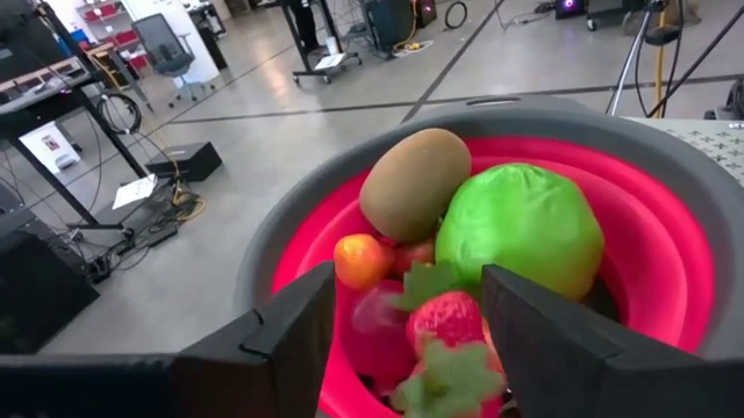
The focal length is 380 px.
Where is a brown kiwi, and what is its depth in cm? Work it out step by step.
Location: (414, 180)
Opposite edges: (382, 234), (446, 130)
Size in pixels = sqrt((446 - 382)**2 + (234 - 130)**2) = 122 px
Actual size ~ 6.9 cm
Distance from the camera = focal length * actual size / size in pixels = 380 * 6.9 / 122 = 21.5 cm
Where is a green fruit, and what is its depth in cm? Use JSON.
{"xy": [524, 226], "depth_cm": 15.7}
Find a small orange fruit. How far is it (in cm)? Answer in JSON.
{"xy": [363, 260], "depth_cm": 19.7}
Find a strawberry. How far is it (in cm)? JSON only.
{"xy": [448, 325], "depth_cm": 14.3}
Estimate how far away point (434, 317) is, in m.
0.148
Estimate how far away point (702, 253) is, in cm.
13.1
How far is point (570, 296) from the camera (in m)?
0.159
